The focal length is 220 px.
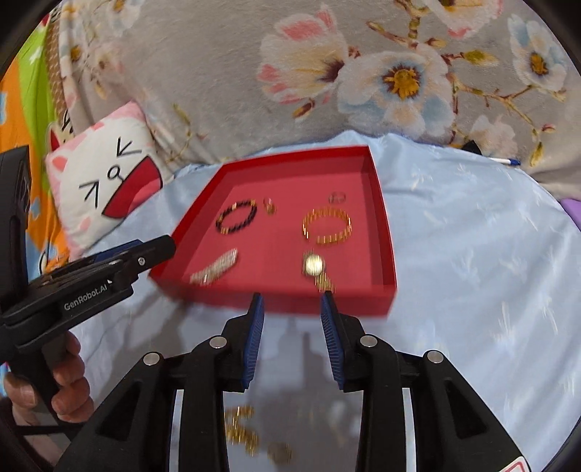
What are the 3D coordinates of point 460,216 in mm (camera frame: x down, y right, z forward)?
(-35, 217, 229)

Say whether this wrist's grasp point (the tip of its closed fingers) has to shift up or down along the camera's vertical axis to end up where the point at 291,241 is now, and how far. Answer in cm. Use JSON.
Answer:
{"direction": "up", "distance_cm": 3.9}

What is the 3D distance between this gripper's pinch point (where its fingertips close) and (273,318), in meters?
0.08

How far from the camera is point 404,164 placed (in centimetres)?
30.4

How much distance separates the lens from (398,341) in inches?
6.22

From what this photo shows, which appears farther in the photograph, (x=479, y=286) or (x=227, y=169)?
(x=227, y=169)

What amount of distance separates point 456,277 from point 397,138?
276mm

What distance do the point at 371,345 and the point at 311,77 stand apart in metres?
0.42

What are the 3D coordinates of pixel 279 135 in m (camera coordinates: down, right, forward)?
(-0.235, -0.027, 0.445)

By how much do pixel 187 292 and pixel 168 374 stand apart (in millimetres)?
156

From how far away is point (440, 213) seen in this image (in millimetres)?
244

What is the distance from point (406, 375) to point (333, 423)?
0.334ft

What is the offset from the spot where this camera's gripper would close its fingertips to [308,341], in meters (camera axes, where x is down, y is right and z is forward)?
(0.046, 0.012, 0.047)

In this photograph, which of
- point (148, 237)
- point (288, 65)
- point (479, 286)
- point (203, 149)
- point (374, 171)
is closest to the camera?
point (479, 286)

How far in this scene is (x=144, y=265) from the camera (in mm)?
127

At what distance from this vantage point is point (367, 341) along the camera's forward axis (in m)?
0.07

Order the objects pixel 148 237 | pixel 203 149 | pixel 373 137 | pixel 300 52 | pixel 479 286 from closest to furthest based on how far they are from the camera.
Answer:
pixel 479 286 < pixel 300 52 < pixel 148 237 < pixel 373 137 < pixel 203 149

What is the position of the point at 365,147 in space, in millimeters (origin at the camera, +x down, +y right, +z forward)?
(-141, 108, 296)

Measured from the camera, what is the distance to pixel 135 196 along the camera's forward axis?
1.458ft

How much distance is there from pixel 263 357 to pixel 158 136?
646 mm

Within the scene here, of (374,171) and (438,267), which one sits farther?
(374,171)

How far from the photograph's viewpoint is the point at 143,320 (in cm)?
22.0

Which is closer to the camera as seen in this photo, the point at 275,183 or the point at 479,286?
the point at 479,286

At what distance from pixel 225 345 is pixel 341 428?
119 mm

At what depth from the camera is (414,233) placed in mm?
235

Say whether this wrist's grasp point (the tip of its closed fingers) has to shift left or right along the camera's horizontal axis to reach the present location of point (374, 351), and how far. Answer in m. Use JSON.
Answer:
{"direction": "right", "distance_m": 0.028}

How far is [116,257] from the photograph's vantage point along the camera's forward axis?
97 millimetres
